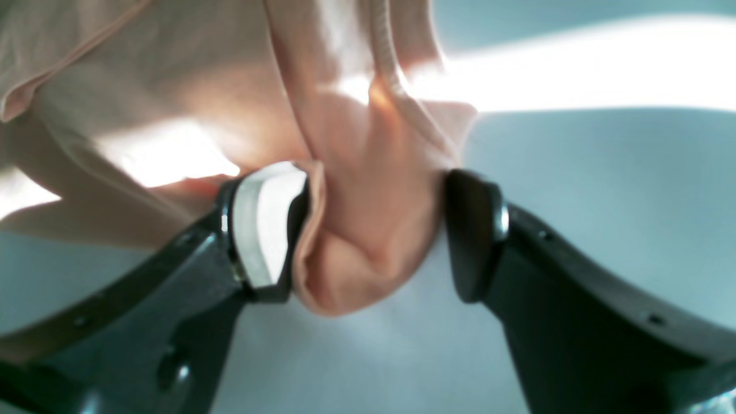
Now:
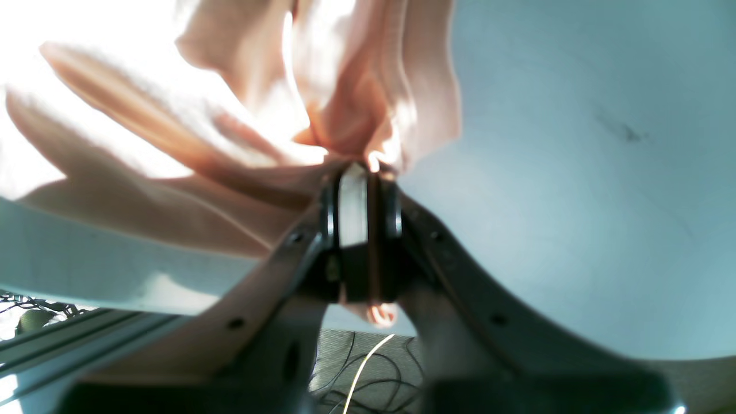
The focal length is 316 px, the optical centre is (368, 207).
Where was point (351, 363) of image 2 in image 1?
out of view
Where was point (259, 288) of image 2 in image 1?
on the gripper
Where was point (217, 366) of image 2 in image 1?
on the gripper
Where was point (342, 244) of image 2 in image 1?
moved
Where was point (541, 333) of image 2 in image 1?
on the gripper
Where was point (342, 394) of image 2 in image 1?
out of view
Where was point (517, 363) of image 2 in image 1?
on the gripper
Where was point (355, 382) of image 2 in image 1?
out of view
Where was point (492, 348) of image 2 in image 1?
on the gripper
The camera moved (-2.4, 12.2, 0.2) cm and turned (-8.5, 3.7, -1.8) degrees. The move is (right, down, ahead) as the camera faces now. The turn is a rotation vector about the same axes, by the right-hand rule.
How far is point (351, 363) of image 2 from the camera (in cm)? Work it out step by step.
Match in image 1: out of view, so can't triangulate
Estimated depth ≈ 91.3 cm
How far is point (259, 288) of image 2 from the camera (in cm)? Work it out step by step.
Match in image 1: it moves with the camera, so can't triangulate
Estimated depth ≈ 6.7 cm
